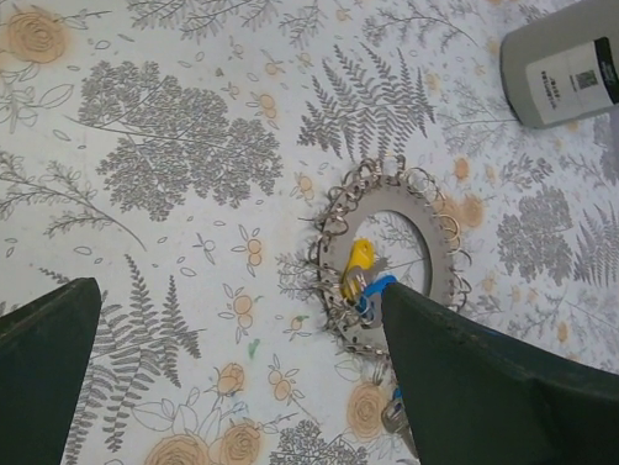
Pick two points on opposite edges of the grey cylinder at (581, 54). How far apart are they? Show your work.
Actual span: about 10.0 cm
Endpoints: (567, 8), (600, 113)
Span in the image = sqrt((600 - 567)^2 + (113 - 8)^2) = 110 px
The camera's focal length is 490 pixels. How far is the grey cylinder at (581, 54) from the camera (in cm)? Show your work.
Depth = focal length * actual span / span in the image = 490 * 10.0 / 110 = 44.5 cm
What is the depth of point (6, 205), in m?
0.229
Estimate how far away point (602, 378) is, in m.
0.077
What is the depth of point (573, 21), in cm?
42.6
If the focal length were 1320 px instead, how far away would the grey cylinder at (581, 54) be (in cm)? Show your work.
Depth = focal length * actual span / span in the image = 1320 * 10.0 / 110 = 120.0 cm
